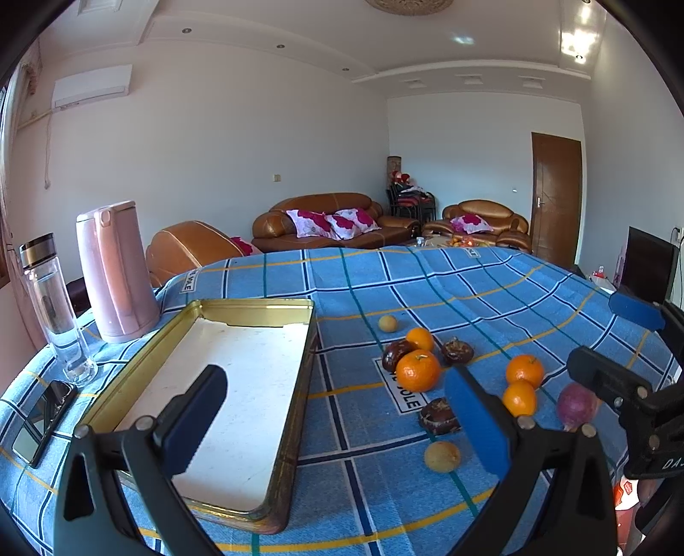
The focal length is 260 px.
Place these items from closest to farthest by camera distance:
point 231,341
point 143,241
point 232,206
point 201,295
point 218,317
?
point 231,341 → point 218,317 → point 201,295 → point 143,241 → point 232,206

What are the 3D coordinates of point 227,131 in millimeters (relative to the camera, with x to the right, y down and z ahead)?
(-1111, -1670, 2173)

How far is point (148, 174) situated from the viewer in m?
1.734

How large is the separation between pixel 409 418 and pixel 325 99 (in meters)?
3.928

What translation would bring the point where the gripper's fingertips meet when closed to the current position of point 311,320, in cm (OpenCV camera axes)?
(-2.6, -0.1, 17.5)

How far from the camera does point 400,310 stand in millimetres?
419

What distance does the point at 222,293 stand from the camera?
45.2 cm

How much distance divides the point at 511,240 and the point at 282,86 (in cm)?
344.7

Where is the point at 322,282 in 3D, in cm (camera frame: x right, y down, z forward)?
(-2.1, -1.9, 48.3)

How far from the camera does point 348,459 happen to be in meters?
0.182

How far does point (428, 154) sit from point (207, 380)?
4.779 metres

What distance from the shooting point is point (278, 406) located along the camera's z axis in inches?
9.33

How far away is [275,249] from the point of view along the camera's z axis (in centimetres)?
239.7

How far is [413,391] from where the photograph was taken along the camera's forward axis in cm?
25.3

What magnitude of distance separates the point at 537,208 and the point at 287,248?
3.800 m

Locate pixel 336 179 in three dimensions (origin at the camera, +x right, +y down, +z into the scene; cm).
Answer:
(2.7, -160.6, 348.6)

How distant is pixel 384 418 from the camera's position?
223 millimetres

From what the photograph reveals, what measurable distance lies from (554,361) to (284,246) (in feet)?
7.597

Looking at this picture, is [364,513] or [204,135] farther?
[204,135]

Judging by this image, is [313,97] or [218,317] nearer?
[218,317]

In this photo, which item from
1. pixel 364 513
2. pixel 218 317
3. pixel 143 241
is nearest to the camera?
pixel 364 513

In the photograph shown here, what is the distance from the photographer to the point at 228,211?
97.71 inches

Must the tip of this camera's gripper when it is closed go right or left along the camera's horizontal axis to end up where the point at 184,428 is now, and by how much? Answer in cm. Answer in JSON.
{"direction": "left", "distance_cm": 4.9}

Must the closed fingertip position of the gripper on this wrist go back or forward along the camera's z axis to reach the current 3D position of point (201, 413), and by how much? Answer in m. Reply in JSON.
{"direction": "back", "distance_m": 0.051}

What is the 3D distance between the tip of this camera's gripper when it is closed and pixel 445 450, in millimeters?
123

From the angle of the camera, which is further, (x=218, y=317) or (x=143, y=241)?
(x=143, y=241)

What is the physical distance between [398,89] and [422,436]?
493.6 centimetres
